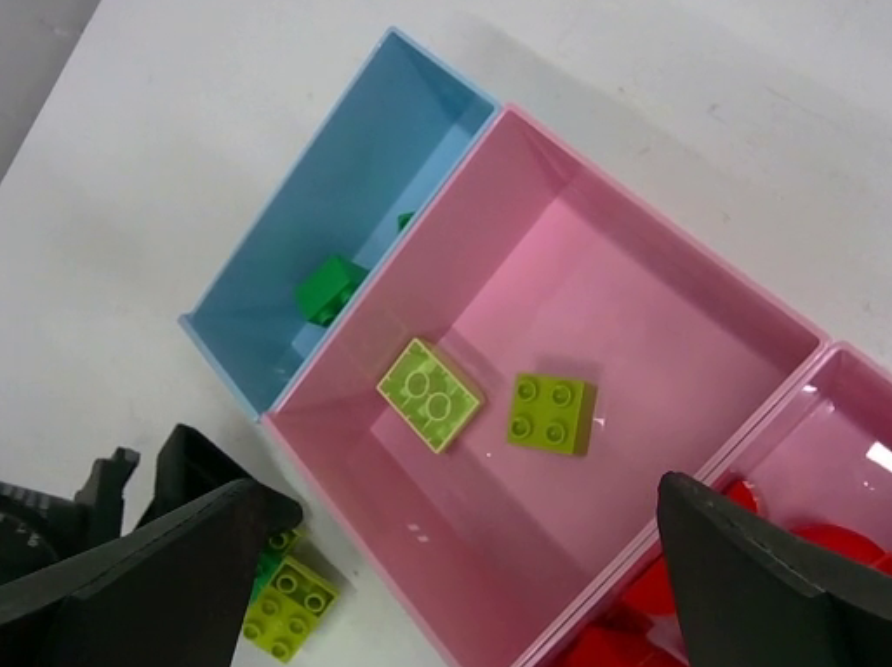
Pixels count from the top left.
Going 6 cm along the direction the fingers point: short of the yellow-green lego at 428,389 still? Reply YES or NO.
YES.
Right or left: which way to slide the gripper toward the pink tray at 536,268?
To grasp the pink tray at 536,268, the jaws have to slide right.
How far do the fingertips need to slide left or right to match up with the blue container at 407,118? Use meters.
For the fingers to line up with the blue container at 407,118, the hand should shift 0.030 m to the left.
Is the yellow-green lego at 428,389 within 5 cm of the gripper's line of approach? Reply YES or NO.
NO.
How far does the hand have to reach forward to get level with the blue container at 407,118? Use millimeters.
For the fingertips to be even with the blue container at 407,118, the arm must advance 233 mm.
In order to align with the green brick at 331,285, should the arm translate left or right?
To reach the green brick at 331,285, the hand has to go left.
